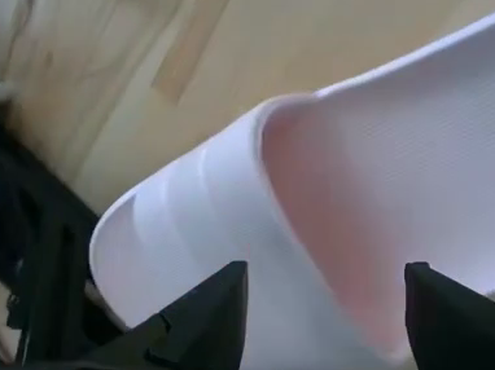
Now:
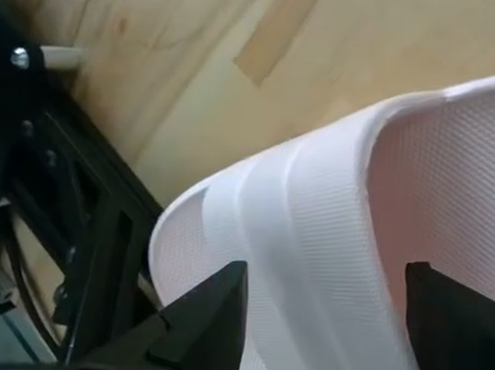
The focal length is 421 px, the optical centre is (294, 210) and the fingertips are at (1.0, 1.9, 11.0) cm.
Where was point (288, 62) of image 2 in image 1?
[197, 81]
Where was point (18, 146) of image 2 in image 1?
out of view
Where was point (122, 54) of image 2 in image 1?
[51, 86]
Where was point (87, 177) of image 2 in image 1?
[29, 198]
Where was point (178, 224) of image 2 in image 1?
[113, 230]
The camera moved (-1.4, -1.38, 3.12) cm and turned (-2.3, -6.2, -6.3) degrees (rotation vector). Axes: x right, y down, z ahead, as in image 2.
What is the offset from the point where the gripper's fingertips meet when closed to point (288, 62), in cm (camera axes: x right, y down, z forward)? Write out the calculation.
In image 1: (197, 81)
Lens distortion: small
With the camera's turn undone = (197, 81) rotated by (2.3, 6.2, 6.3) degrees = (258, 57)
Shift in x = 258 - 288 = -30 px
Pixels from centre = 258 - 294 = -36 px
Depth = (focal length * move right - pixels from centre * move ahead) / shift = (421 * (-1.4) - (-36) * 3.12) / (-30) = (-589.4 - (-112.32)) / (-30) = -477.08 / (-30) = 15.9 cm
Right of the camera = (x - centre x) * depth / focal length = (288 - 294) * 15.9 / 421 = -0.2 cm
Down from the camera = (y - centre y) * depth / focal length = (62 - 210) * 15.9 / 421 = -5.6 cm
From the fingertips = (right, down, depth) - fingertips = (-0.2, -5.6, 15.9) - (1.0, 1.9, 11.0) = (-1.2, -7.5, 4.9) cm
Between the fingers? no
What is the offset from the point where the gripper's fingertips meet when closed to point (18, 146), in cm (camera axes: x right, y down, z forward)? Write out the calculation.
In image 1: out of view, so can't triangulate
Estimated depth ~ 22.8 cm
Right of the camera ~ -15.1 cm
Down from the camera ~ -3.5 cm
From the fingertips = (right, down, depth) - fingertips = (-15.1, -3.5, 22.8) - (1.0, 1.9, 11.0) = (-16.1, -5.4, 11.8) cm
Between the fingers? no
